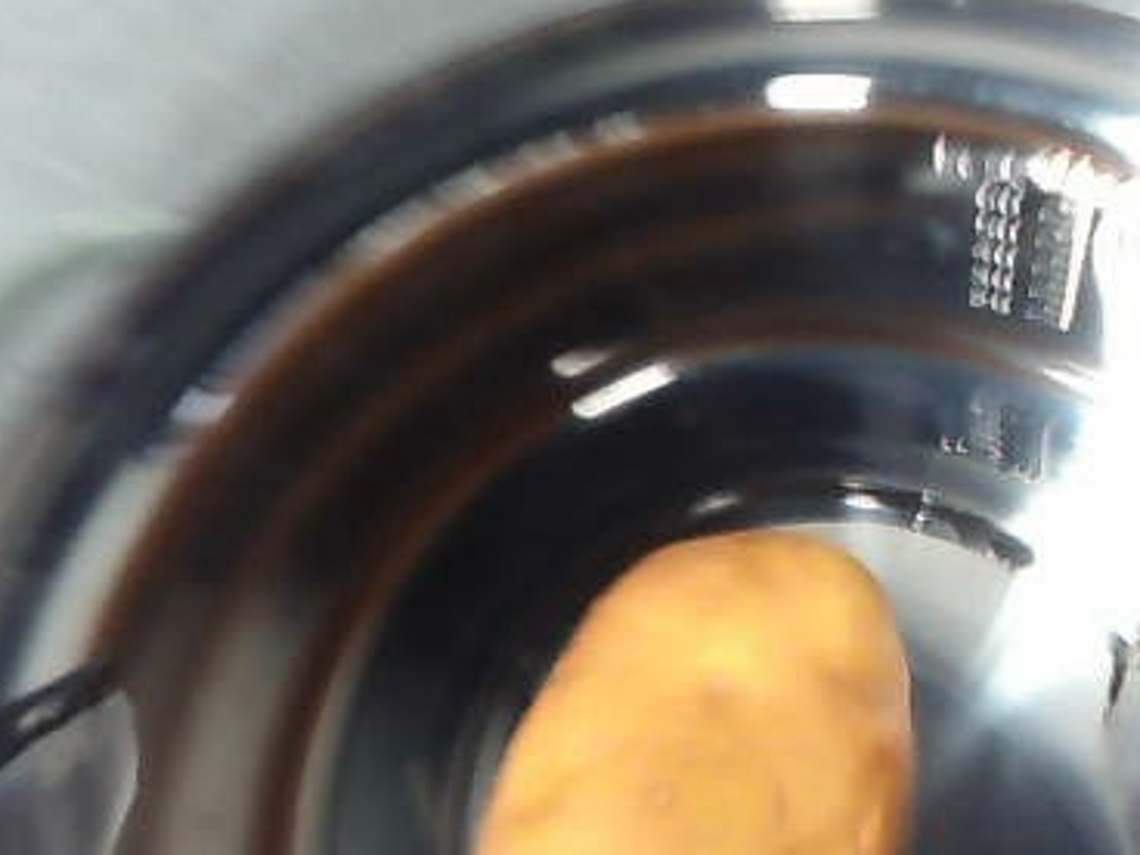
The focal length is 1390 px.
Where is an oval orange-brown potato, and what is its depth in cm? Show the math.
Position in the image: (698, 813)
Edges: (472, 853), (899, 853)
Size in the image = 899 - 472 = 427 px
Physical size ≈ 6.5 cm
Distance from the camera = focal length · physical size / size in the image = 1390 · 6.5 / 427 = 21.2 cm
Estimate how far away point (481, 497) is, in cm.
27.0
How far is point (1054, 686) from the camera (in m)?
0.270
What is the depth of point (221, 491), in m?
0.226
